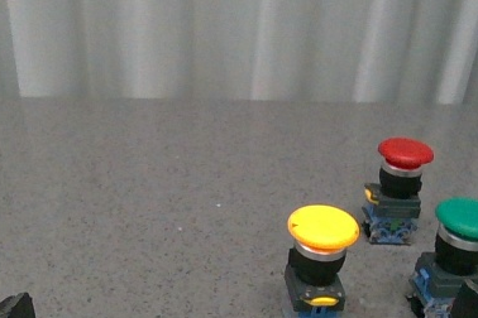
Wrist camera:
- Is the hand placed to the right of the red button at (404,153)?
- No
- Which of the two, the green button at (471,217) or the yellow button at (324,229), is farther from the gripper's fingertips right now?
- The green button
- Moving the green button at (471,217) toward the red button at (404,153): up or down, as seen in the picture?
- Up
